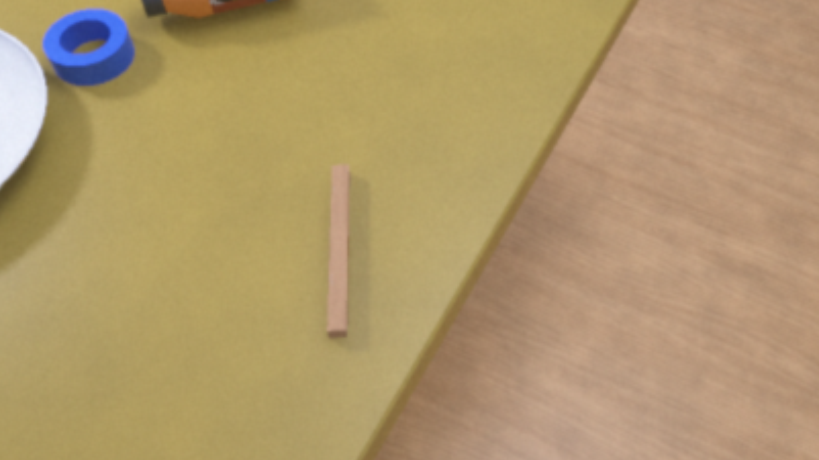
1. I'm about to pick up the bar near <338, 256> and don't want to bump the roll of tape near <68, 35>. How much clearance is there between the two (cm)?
16.4
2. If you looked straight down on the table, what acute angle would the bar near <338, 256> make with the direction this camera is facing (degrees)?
0
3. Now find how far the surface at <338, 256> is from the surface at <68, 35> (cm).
24.8
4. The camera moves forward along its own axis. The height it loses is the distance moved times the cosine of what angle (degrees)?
32
